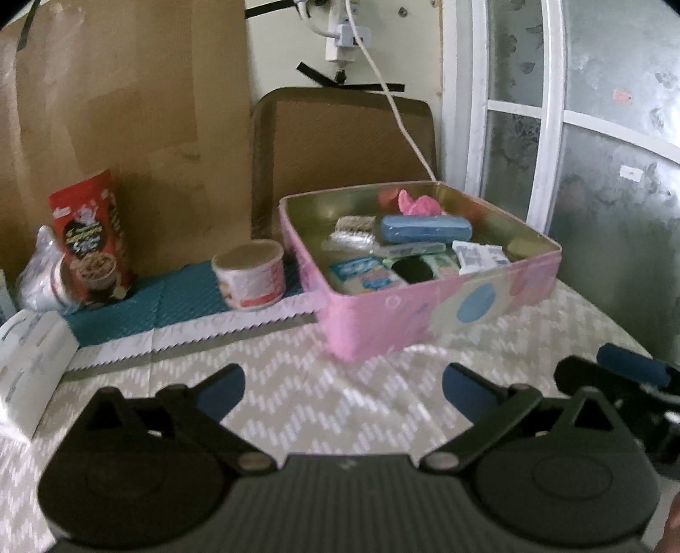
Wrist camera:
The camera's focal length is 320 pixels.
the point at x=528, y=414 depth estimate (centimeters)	7
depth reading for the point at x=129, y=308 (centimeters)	36
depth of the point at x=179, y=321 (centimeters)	33
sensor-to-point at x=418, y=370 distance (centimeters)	27
